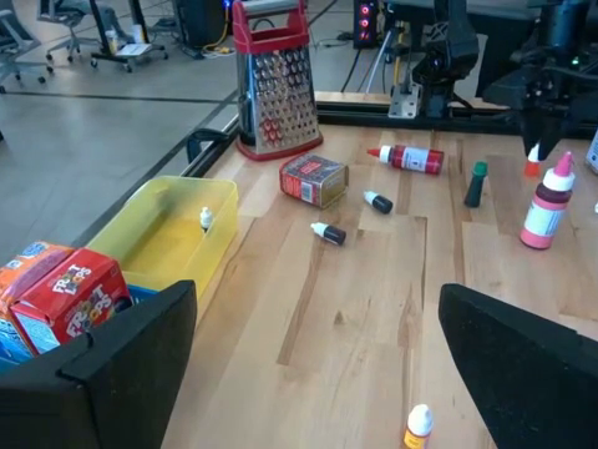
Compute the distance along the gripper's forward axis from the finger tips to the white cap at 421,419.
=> 11.7 centimetres
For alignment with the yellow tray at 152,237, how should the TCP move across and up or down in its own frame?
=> 16.9 centimetres left and 12.1 centimetres down
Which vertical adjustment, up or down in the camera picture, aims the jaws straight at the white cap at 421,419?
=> down
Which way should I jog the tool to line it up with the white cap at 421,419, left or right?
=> right
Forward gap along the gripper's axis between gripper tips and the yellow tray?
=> 35.9 centimetres
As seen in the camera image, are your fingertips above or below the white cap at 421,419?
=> above
